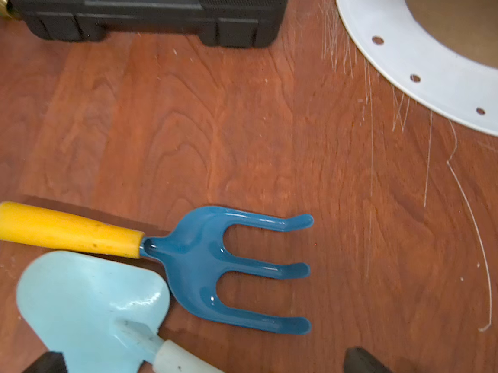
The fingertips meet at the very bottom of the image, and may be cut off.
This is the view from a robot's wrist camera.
if the hand moves 8 inches straight ahead, does it still fall short of the yellow handle at (19, 223)
No.
Lateral shift needed to align the end effector with the yellow handle at (19, 223)?
Left by 5.0 inches.
